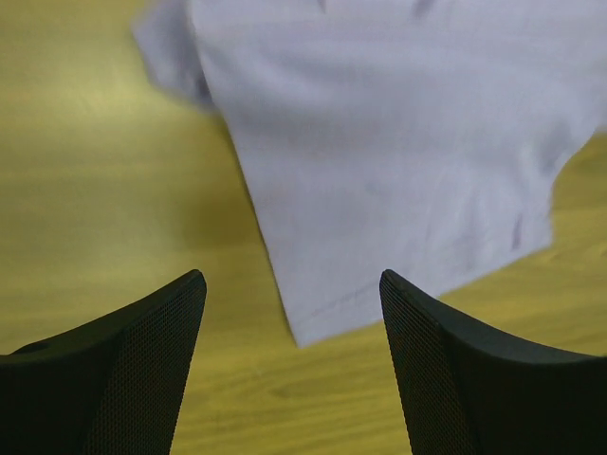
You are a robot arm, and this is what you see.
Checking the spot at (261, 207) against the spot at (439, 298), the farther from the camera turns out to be the spot at (439, 298).
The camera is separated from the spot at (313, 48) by 7 inches.
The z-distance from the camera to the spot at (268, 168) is 8 inches.
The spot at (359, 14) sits 7 inches from the camera.
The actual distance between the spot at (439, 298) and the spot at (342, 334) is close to 3 inches.
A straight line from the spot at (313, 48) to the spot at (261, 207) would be 3 inches long.
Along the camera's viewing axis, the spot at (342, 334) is 10 inches out.
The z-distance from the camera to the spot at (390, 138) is 8 inches.
